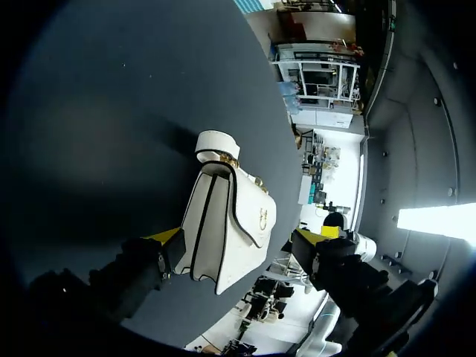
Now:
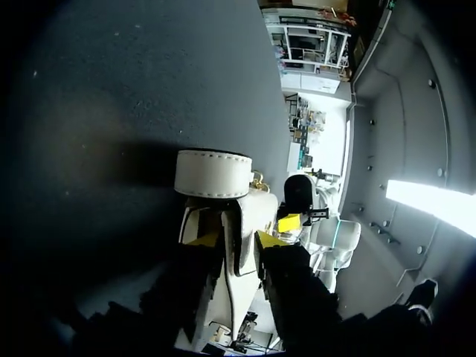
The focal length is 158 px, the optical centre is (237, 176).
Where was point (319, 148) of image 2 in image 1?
[333, 184]
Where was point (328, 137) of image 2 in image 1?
[342, 173]
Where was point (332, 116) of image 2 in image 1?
[347, 151]
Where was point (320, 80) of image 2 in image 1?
[334, 115]
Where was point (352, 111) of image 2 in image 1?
[366, 144]
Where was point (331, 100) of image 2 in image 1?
[345, 135]
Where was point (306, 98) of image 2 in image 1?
[321, 134]
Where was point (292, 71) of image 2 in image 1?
[307, 107]
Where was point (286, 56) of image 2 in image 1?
[302, 92]
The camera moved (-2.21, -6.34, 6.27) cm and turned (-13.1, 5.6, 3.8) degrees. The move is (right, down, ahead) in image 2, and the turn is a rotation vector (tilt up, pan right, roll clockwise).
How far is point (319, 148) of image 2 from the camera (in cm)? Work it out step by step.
Match in image 1: (333, 184)
Lens distortion: too large to triangulate
Estimated depth: about 497.1 cm
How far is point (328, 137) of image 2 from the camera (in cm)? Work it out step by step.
Match in image 1: (342, 173)
Lens distortion: too large to triangulate
Estimated depth: about 488.0 cm
